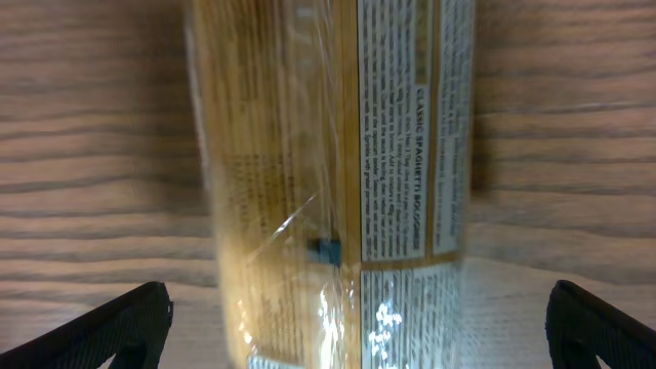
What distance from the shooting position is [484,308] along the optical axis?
13.8 cm

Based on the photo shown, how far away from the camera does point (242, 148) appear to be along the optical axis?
0.096 m

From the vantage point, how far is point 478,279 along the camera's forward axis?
0.136 m

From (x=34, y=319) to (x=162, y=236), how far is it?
73mm

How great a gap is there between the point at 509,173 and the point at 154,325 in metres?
0.128

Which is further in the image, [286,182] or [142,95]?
[142,95]

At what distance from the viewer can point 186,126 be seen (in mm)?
126

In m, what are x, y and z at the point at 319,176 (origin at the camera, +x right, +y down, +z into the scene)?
(-0.003, -0.002, 0.093)

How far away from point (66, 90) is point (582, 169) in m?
0.198

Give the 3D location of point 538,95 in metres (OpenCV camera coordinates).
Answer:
(0.076, -0.033, 0.120)

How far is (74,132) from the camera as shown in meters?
0.127

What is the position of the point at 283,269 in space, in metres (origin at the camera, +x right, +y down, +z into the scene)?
(-0.015, 0.026, 0.104)

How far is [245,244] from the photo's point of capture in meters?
0.105

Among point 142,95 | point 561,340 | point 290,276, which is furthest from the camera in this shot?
point 142,95

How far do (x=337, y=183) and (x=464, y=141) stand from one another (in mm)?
39

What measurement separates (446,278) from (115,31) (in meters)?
0.143

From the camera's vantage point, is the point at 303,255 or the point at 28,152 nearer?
the point at 303,255

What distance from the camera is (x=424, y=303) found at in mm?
101

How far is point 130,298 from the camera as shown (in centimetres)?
7.7

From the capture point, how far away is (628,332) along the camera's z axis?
60mm

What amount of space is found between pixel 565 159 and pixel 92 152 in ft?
0.596

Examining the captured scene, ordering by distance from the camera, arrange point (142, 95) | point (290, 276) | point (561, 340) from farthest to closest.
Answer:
point (142, 95) > point (290, 276) > point (561, 340)

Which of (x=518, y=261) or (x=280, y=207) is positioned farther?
(x=518, y=261)
